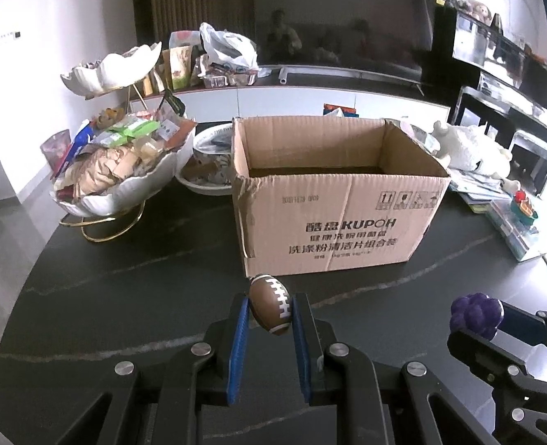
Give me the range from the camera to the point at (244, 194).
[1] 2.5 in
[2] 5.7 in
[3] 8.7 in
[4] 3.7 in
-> 3
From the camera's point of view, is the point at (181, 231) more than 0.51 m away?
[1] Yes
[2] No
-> 2
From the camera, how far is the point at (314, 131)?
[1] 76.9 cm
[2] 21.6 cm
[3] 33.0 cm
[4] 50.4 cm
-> 3
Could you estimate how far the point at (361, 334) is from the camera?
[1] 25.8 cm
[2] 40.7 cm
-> 1
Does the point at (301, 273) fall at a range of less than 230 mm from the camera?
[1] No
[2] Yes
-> 1
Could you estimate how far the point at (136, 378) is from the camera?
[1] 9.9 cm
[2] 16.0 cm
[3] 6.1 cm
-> 3
